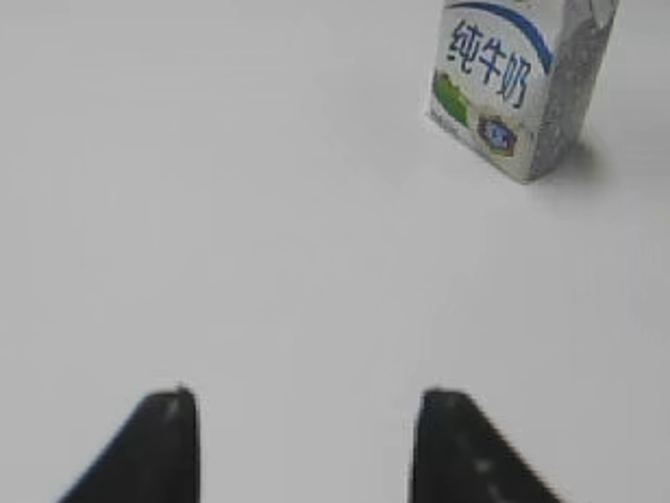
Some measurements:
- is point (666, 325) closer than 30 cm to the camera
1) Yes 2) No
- 2)
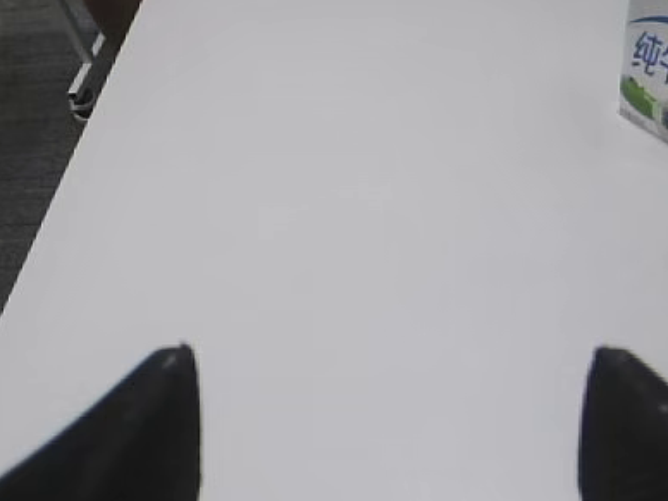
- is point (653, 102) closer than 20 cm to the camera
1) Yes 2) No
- 2)
